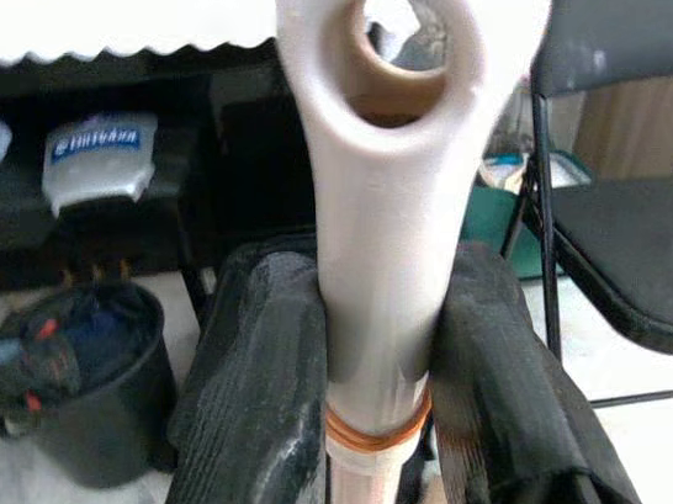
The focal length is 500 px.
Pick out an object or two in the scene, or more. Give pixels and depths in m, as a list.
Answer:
- short broom handle [385,219]: 0.066 m

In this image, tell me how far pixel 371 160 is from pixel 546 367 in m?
0.035

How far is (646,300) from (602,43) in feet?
1.197

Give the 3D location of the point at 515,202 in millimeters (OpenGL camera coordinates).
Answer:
(289, 79, -811)

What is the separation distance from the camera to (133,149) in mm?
821

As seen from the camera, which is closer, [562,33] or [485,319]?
[485,319]

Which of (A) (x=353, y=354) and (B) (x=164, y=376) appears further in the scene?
(B) (x=164, y=376)

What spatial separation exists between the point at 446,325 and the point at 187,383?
0.762 m

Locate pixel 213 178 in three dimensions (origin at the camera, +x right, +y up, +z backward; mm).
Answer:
(-240, 144, -983)

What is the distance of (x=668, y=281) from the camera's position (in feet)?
2.056

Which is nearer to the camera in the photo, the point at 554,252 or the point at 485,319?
the point at 485,319

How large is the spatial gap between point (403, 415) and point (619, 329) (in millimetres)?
617

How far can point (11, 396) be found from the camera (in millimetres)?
736

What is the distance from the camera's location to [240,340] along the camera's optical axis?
0.236ft

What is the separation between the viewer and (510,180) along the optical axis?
3.786 feet

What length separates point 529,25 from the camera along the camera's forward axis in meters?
0.059

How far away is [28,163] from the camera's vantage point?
2.774 feet

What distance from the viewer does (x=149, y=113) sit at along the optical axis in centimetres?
89.9
